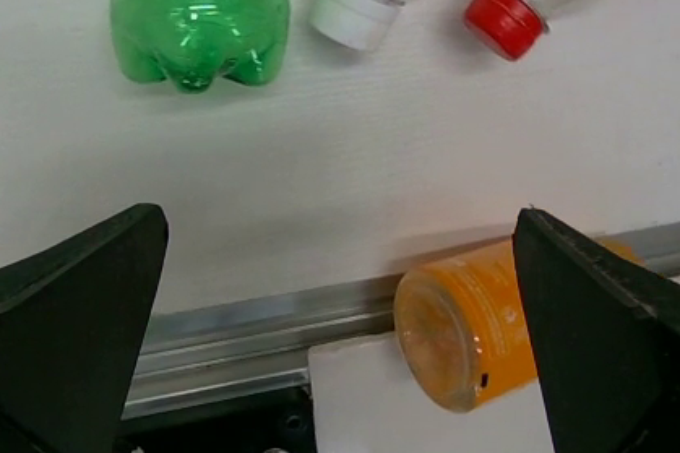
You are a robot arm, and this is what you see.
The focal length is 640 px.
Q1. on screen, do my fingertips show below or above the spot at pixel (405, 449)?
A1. above

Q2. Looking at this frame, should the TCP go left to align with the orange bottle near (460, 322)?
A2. no

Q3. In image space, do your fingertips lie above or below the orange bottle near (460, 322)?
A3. above

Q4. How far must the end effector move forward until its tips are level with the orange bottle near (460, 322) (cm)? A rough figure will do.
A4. 3 centimetres

